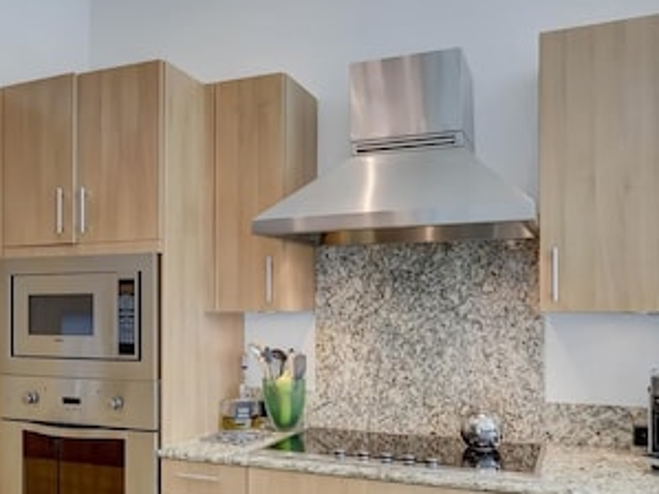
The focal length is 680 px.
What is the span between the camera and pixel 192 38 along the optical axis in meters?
3.23

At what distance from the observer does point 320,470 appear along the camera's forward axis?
6.88 ft

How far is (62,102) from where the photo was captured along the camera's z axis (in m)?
2.63

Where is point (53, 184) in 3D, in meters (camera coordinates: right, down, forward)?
(-1.07, -0.24, 2.62)

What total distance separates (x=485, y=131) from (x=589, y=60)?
53 cm

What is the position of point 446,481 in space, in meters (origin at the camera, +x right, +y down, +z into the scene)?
(0.35, 0.70, 1.96)

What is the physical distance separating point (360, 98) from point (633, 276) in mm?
1102

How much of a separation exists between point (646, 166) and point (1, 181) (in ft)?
7.75

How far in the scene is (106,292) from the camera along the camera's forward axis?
8.06 ft

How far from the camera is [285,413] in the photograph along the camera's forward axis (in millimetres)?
2671

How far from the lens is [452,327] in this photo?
263 centimetres

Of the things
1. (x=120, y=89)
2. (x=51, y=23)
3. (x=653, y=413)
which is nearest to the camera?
(x=653, y=413)

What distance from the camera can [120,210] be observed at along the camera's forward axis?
2.50m

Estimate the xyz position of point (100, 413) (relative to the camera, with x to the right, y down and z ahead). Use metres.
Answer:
(-0.85, 0.62, 2.44)

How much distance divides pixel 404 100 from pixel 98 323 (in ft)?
4.50

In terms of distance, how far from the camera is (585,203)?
2.17 m

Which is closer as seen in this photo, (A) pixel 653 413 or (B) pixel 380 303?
(A) pixel 653 413

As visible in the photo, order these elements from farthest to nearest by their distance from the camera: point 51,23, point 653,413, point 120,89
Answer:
point 51,23, point 120,89, point 653,413

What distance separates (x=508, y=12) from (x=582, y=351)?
1315mm

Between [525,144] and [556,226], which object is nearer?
[556,226]

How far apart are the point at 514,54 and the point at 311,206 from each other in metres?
1.03

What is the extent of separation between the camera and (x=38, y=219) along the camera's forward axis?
104 inches
